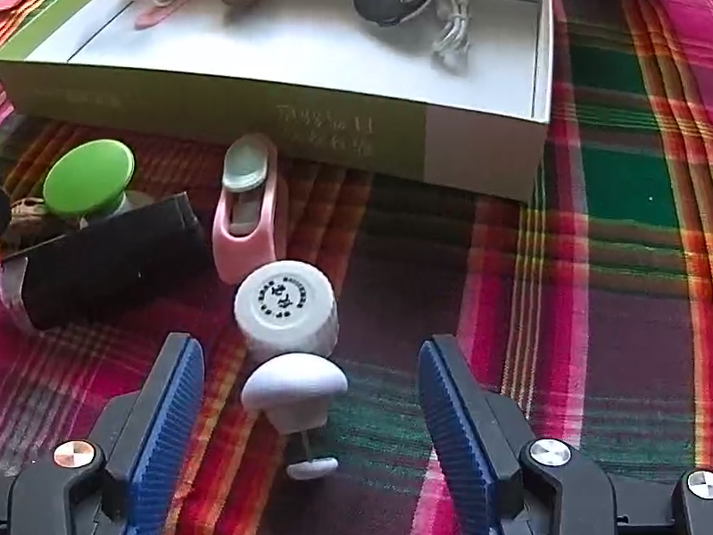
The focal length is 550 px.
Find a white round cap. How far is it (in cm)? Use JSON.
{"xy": [282, 301], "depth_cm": 14.4}
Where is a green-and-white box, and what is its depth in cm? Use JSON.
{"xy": [346, 91], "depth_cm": 16.8}
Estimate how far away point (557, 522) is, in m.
0.061
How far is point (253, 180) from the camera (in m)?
0.167
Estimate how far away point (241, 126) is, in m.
0.197
